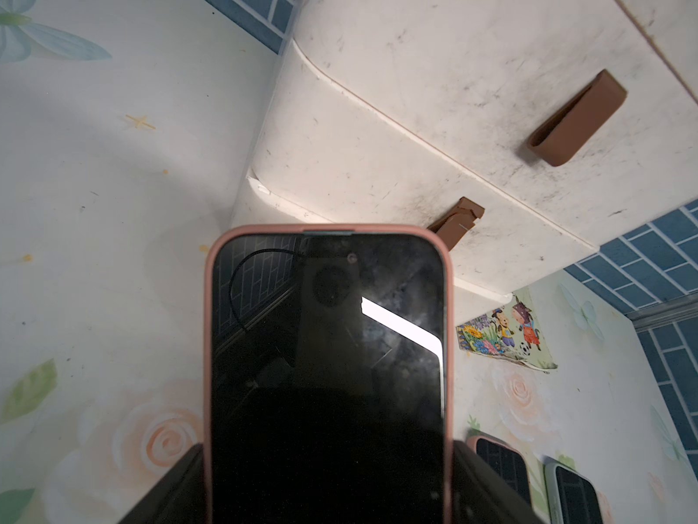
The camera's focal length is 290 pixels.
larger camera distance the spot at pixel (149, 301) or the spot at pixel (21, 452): spot at pixel (149, 301)
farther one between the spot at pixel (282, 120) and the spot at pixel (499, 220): spot at pixel (499, 220)
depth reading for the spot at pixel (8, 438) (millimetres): 130
